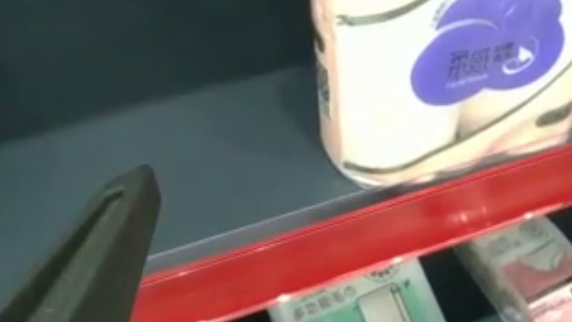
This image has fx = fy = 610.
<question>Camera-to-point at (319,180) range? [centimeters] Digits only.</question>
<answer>35.4</answer>
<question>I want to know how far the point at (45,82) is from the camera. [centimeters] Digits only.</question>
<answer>44.6</answer>
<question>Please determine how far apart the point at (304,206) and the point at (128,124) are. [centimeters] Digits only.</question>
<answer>13.8</answer>
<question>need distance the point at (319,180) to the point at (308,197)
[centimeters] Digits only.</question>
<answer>1.4</answer>
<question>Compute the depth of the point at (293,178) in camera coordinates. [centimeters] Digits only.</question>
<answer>35.7</answer>
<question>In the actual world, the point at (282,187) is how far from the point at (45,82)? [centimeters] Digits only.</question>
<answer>20.1</answer>
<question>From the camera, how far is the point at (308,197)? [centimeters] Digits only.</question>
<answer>34.6</answer>
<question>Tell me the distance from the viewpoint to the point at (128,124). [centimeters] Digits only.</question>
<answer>40.7</answer>
